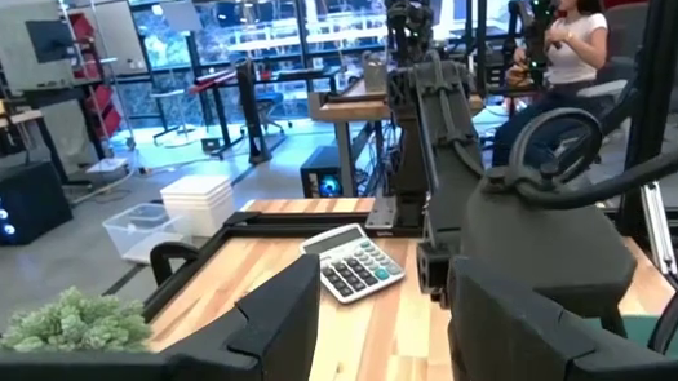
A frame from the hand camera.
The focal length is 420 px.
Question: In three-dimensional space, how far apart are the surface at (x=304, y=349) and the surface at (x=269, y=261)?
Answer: Around 0.69 m.

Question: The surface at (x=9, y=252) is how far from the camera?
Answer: Around 3.14 m.

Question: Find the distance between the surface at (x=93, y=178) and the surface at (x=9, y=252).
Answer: Around 1.33 m.

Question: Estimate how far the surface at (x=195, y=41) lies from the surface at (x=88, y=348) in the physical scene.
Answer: Around 4.92 m.

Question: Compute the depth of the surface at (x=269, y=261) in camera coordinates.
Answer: Around 0.75 m.

